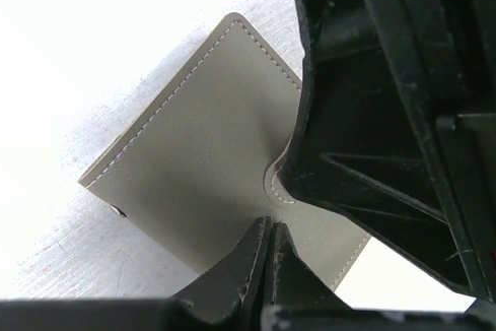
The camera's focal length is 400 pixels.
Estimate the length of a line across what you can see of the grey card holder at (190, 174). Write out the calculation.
Actual span: about 9.9 cm
Opposite edges: (157, 96), (347, 268)
Span in the image = sqrt((347 - 157)^2 + (268 - 96)^2) = 256 px
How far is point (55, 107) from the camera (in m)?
0.13
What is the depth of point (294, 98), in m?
0.15
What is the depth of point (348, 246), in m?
0.17
